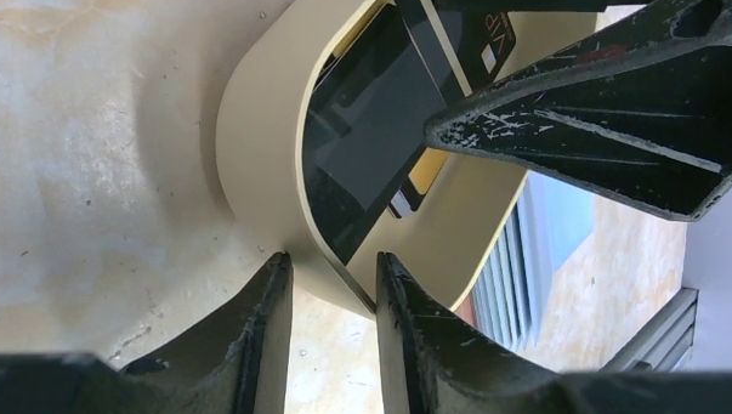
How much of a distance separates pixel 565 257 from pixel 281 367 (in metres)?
0.253

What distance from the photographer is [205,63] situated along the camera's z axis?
14.6 cm

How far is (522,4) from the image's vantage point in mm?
193

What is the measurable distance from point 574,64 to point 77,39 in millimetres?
119

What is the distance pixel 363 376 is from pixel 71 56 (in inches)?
6.25

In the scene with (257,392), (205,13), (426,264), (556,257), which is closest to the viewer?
(257,392)

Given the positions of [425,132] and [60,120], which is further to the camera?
[425,132]

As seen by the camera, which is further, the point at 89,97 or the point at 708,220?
the point at 708,220

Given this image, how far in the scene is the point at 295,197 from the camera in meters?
0.122

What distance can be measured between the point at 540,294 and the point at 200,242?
208 mm

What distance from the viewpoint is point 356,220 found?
178mm

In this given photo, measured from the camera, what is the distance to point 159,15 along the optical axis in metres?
0.134

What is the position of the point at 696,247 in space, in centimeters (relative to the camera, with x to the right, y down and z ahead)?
(41.0, 5.0, 67.6)

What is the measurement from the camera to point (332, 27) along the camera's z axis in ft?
0.407

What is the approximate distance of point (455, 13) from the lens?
206mm

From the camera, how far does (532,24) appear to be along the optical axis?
0.227m

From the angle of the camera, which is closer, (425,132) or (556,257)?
(425,132)

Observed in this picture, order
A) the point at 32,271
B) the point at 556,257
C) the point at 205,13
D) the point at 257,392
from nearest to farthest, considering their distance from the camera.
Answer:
the point at 257,392, the point at 32,271, the point at 205,13, the point at 556,257

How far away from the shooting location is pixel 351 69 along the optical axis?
17.0cm

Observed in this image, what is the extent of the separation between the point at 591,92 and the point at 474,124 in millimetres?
32

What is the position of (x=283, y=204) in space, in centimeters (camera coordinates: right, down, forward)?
(-2.0, -0.1, 12.6)

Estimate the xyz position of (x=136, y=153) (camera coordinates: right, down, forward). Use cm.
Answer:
(-6.1, -1.4, 13.4)

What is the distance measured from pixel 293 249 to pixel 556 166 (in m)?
0.082
